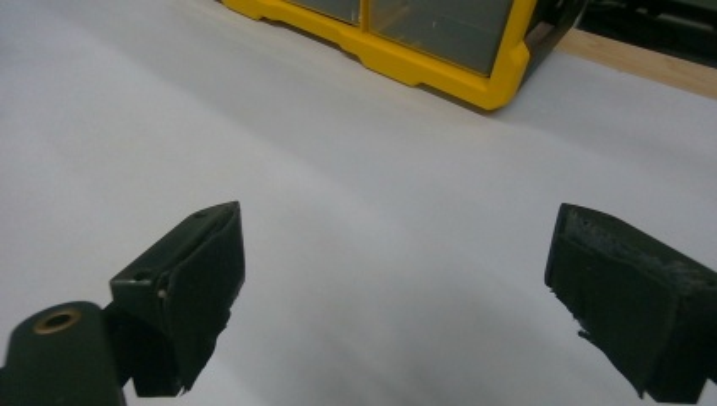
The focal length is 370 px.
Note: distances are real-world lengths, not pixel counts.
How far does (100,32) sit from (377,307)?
38.8cm

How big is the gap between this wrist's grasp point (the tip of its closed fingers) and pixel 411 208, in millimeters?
118

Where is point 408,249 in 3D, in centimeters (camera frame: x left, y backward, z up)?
(-2.9, -21.0, -2.6)

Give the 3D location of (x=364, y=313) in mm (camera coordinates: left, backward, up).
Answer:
(-4, -187, -56)

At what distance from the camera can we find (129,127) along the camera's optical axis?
0.275 meters

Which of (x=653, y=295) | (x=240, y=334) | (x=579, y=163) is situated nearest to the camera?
(x=653, y=295)

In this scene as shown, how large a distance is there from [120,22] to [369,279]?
38.2 centimetres

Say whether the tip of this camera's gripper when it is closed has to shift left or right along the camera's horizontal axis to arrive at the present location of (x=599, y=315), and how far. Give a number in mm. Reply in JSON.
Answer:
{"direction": "right", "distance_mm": 42}

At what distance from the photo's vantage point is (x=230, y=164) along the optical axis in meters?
0.251

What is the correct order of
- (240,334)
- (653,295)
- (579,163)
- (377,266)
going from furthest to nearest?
(579,163) > (377,266) > (240,334) > (653,295)

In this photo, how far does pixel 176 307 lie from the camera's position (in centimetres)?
6.5

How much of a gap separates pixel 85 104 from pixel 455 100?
0.978ft

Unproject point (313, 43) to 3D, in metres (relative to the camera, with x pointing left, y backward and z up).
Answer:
(0.041, -0.350, 0.154)

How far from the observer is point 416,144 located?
0.861 feet

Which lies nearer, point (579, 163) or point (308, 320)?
point (308, 320)

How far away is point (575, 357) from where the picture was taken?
0.173 metres

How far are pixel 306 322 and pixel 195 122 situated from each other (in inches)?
7.18

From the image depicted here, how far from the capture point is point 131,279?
6.1 cm

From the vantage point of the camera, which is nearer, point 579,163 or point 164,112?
point 579,163

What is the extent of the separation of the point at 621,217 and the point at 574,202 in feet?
0.090

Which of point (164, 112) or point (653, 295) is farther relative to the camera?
point (164, 112)

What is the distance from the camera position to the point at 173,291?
0.064 metres

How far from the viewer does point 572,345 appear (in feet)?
0.579

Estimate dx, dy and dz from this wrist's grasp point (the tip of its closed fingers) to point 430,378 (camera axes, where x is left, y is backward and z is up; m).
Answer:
(-0.025, -0.056, -0.072)

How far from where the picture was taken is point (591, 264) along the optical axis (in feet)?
0.258

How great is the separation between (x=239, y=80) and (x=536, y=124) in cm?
24.4

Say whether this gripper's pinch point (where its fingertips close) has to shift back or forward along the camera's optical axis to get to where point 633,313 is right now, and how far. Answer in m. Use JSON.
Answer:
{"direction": "back", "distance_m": 0.043}
